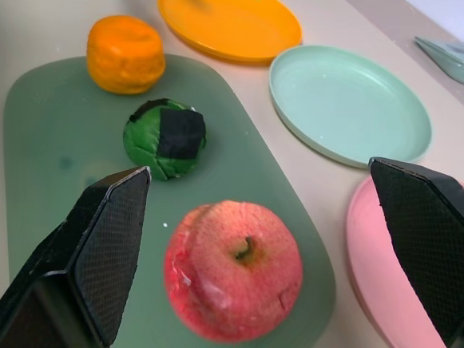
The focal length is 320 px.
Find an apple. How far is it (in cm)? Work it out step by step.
Pixel: (233, 270)
Opposite edges: (164, 271), (302, 271)
Span in the image = 302 - 164 = 138 px
True span: about 7.6 cm
Depth = focal length * true span / span in the image = 320 * 7.6 / 138 = 17.6 cm
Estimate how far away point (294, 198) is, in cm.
27.7
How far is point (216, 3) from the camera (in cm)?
46.2
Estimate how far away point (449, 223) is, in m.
0.066
